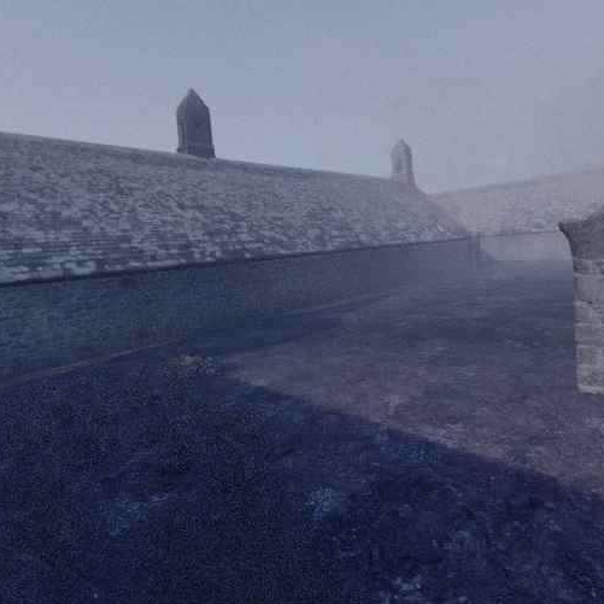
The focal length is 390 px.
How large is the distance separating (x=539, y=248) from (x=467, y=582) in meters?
42.8

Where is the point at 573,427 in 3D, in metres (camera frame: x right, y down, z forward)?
(4.34, 1.97, 6.37)

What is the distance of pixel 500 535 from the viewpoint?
4.32 m

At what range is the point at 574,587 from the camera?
12.1 feet

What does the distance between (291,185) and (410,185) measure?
16.9m

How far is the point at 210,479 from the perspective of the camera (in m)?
5.14

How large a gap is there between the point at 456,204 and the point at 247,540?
5118 centimetres

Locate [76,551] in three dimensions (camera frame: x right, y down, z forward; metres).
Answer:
(-2.33, 2.54, 4.22)

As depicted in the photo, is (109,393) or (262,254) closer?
(109,393)

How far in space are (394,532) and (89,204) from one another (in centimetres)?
1576

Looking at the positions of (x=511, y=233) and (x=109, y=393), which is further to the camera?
(x=511, y=233)

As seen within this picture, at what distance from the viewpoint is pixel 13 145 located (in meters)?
15.9

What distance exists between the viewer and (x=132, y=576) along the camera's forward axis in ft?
13.1

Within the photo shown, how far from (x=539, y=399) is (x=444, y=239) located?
25.2 m

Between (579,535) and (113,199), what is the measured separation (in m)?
17.5

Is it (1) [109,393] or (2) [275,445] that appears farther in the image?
(1) [109,393]

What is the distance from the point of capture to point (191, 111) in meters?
22.0

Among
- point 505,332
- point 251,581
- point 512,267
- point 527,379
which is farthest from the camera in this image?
point 512,267

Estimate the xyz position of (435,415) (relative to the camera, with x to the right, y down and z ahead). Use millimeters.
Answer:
(2415, 2006, 7168)

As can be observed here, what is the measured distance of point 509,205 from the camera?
142 feet

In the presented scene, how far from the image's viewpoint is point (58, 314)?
12476 mm

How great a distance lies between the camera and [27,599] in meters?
3.60

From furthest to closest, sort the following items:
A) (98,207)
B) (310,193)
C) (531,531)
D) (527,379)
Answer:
(310,193), (98,207), (527,379), (531,531)
